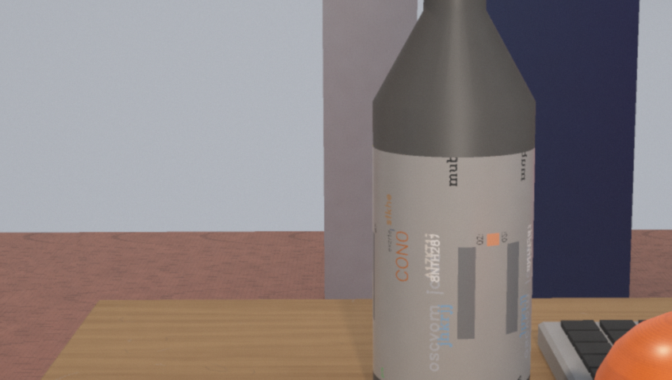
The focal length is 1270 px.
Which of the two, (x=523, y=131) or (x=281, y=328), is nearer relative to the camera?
(x=523, y=131)

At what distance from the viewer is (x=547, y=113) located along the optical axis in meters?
3.562

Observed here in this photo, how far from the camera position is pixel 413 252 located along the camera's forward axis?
51.7 centimetres

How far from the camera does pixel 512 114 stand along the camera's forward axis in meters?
0.509

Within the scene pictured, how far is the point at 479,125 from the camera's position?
1.653ft

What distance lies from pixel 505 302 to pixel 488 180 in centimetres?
5.3

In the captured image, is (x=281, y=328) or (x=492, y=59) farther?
(x=281, y=328)

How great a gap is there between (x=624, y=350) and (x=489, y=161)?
11.0 centimetres

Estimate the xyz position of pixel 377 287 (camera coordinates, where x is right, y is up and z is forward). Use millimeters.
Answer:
(18, -41, 538)

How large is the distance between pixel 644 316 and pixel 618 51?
2.939m

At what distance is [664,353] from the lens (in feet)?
1.348

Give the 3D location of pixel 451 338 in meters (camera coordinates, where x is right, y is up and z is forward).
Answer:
(0.047, -0.060, 0.518)

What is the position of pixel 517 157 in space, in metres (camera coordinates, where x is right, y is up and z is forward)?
(0.073, 0.013, 0.515)

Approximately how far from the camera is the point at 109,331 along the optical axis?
2.198ft

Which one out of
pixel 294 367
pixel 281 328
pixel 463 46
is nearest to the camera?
pixel 463 46

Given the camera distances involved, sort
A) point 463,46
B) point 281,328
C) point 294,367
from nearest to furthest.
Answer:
point 463,46, point 294,367, point 281,328

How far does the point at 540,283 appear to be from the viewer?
3647mm

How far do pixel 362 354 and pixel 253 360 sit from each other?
0.054 metres

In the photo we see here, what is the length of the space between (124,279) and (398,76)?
385.3 centimetres

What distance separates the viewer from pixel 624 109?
11.673 ft

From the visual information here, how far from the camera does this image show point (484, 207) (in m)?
0.510

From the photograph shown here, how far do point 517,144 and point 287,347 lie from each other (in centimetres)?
18.6

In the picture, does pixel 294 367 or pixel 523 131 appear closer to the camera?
pixel 523 131
